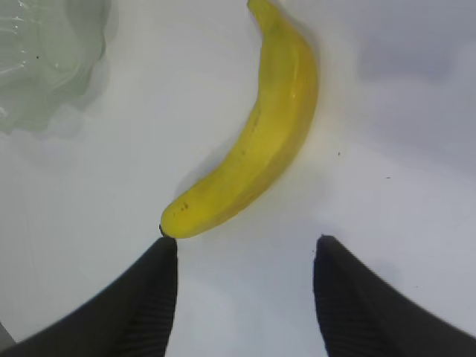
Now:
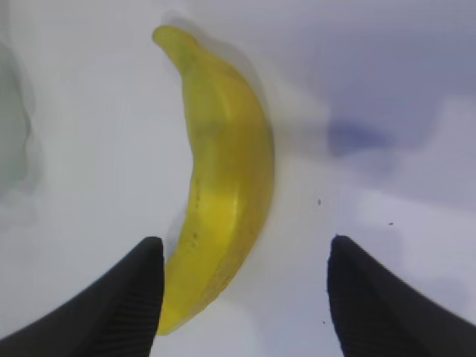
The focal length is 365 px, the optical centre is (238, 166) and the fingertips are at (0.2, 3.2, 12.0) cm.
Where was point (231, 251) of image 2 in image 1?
[266, 171]
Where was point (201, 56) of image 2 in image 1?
[284, 24]
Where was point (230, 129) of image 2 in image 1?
[294, 86]
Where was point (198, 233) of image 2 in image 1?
[247, 151]
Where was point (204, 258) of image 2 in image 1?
[245, 171]
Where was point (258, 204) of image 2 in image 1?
[294, 144]
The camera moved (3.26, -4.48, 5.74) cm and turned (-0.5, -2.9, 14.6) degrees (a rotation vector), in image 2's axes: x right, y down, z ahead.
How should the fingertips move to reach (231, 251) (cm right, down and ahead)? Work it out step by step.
Same point in image 1: (266, 171)
Lens distortion: small
Corrected for the turn = (266, 171) rotated by (0.5, 2.9, -14.6) degrees = (284, 158)
Shift in y = 158 - 251 = -93 px
Pixels from centre = 158 - 166 = -8 px
Depth = (focal length × move down - pixels from centre × move ahead) / shift = (365 × (-4.48) - (-8) × 5.74) / (-93) = (-1635.2 - (-45.92)) / (-93) = -1589.28 / (-93) = 17.1 cm
Right of the camera = (x - centre x) × depth / focal length = (231 - 238) × 17.1 / 365 = -0.3 cm
Down from the camera = (y - centre y) × depth / focal length = (251 - 166) × 17.1 / 365 = 4.0 cm
Offset = (right, down, depth) - fingertips = (-0.3, 4.0, 17.1) - (0.2, 3.2, 12.0) = (-0.5, 0.8, 5.1) cm
Between the fingers? no
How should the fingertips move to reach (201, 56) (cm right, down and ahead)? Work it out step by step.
Same point in image 1: (284, 24)
Lens distortion: small
Corrected for the turn = (284, 24) rotated by (0.5, 2.9, -14.6) degrees = (265, 10)
Shift in x = 265 - 201 = 64 px
Pixels from centre = 265 - 238 = 27 px
Depth = (focal length × move right - pixels from centre × move ahead) / shift = (365 × 3.26 - 27 × 5.74) / 64 = (1189.9 - 154.98) / 64 = 1034.92 / 64 = 16.2 cm
Right of the camera = (x - centre x) × depth / focal length = (201 - 238) × 16.2 / 365 = -1.6 cm
Down from the camera = (y - centre y) × depth / focal length = (56 - 166) × 16.2 / 365 = -4.9 cm
Offset = (right, down, depth) - fingertips = (-1.6, -4.9, 16.2) - (0.2, 3.2, 12.0) = (-1.8, -8.1, 4.2) cm
Between the fingers? no
